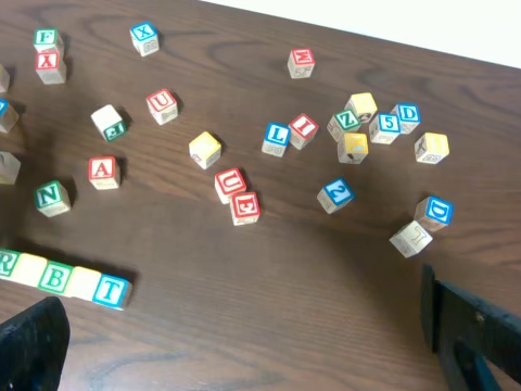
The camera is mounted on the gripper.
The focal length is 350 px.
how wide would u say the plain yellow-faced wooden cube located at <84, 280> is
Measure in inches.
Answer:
About 1.2 in, judging by the image.
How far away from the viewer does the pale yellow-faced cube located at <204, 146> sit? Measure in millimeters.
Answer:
Estimated at 447 mm.
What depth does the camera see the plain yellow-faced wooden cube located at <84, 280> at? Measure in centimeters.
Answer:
Depth: 37.4 cm.
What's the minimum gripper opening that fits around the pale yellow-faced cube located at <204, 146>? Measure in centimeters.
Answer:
I'd estimate 3.7 cm.
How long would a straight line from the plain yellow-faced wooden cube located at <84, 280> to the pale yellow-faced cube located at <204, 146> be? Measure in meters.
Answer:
0.209 m
